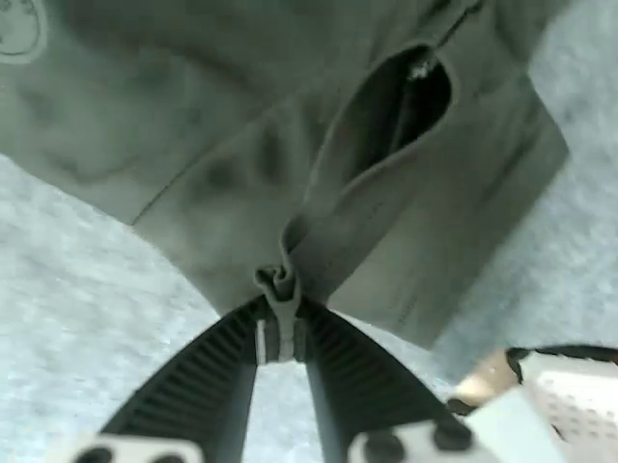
Operator: please estimate depth for the surface at (83, 172)
Reply in plain English.
Robot: 17.2 cm.
Operator: How far back from the lens is the surface at (301, 420)? Reply in plain English.
Robot: 24.3 cm.
Operator: What's the 3D distance the surface at (482, 418) to the surface at (172, 157)? Reply in plain English.
Robot: About 18.3 cm.
Operator: Estimate, in the real 3D scene, the distance from the surface at (430, 326) to the surface at (301, 420). Reply in plain English.
Robot: Roughly 9.1 cm.
Operator: Is the surface at (172, 157) nearer the camera than the surface at (482, 418), or is it the reverse? Reply in plain English.
Robot: Pretty sure it's the surface at (172, 157).
Operator: Which has more distance from the camera: the surface at (547, 197) or the surface at (56, 375)? Reply in plain English.
Robot: I'd go with the surface at (56, 375).
Operator: depth of the surface at (430, 326)
Reply in plain English.
Robot: Around 21.3 cm.
